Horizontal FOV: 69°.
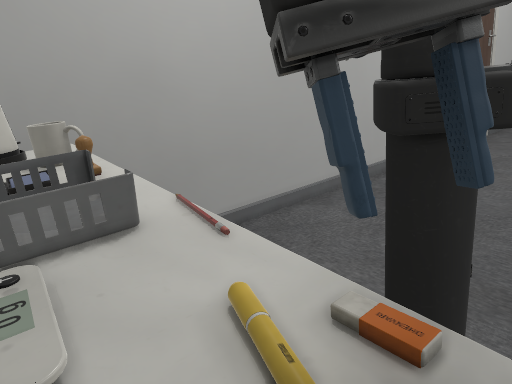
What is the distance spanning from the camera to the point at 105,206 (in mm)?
402

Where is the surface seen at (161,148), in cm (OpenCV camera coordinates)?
(-50.3, -23.2, 196.6)

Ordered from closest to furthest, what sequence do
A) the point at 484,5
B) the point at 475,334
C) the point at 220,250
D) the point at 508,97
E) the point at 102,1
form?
the point at 484,5 → the point at 220,250 → the point at 508,97 → the point at 475,334 → the point at 102,1

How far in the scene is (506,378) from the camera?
18.2 cm

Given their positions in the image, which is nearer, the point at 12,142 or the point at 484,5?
the point at 484,5

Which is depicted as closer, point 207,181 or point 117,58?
point 117,58

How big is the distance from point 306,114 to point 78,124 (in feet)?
4.688

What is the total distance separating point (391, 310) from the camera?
0.730ft

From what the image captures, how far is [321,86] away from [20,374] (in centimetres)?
21.4

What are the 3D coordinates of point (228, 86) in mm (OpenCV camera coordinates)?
(-158, -608, 2126)

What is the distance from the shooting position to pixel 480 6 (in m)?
0.168

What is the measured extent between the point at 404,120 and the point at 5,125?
0.928 metres

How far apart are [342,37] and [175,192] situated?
1.959 metres

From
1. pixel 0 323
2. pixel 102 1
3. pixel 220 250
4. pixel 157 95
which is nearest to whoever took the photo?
pixel 0 323

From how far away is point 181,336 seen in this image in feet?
0.777

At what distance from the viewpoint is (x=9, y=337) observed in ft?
0.733

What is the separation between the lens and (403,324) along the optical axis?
21.0 cm

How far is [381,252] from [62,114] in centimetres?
162.8

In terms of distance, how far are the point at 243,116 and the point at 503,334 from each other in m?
1.632

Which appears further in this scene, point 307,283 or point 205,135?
point 205,135

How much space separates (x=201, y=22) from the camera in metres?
1.960

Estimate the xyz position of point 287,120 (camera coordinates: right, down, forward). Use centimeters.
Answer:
(20.7, -47.0, 242.4)

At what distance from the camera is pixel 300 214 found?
2.385 m
